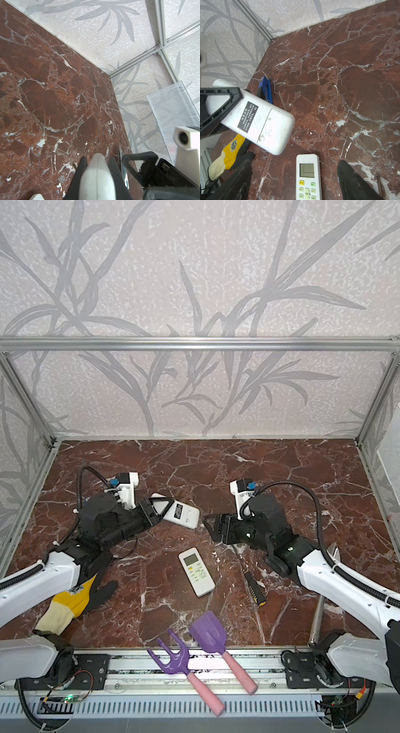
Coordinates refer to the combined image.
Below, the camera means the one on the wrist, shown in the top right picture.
more distant: the cover located at column 275, row 128 or the spot at column 293, row 6 = The spot at column 293, row 6.
line length the cover located at column 275, row 128 to the spot at column 321, row 148 = 6.5 inches.
the spot at column 323, row 23 observed depth = 18.6 inches.
farther target (the spot at column 315, row 31, the spot at column 330, row 87) = The spot at column 315, row 31.
